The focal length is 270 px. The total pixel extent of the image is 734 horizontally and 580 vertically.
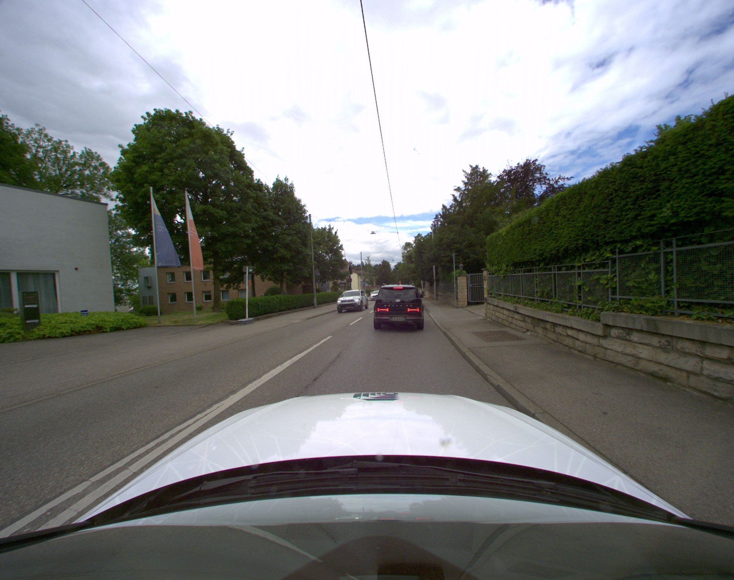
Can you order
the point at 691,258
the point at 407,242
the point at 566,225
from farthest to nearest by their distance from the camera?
the point at 407,242, the point at 566,225, the point at 691,258

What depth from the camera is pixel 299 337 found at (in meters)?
9.36

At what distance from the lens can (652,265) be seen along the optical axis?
3861mm

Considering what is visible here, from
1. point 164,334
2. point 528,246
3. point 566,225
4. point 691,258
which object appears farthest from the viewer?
point 164,334

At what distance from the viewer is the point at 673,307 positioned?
3628 mm

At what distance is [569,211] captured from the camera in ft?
17.3

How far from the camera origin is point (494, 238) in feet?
31.7

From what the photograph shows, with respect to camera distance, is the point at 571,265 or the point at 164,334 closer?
the point at 571,265

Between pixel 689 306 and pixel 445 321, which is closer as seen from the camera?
pixel 689 306

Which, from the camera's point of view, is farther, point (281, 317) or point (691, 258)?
point (281, 317)

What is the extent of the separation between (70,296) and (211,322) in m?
8.84

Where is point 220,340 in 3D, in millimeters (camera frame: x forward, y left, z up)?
(10018, 5523, -1874)

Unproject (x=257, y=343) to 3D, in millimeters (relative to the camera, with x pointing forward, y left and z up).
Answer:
(8688, 3638, -1734)

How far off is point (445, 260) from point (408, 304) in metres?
11.4

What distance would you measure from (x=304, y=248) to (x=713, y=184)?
2305 centimetres

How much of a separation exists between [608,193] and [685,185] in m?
1.11

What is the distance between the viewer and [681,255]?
140 inches

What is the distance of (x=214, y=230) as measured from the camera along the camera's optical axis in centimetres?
1844

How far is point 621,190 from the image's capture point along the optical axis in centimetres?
407

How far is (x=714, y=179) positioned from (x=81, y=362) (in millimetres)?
12736

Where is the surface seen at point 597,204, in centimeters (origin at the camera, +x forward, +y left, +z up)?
(451, -370, 137)

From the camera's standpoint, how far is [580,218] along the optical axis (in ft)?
16.2

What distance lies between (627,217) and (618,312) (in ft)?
4.67
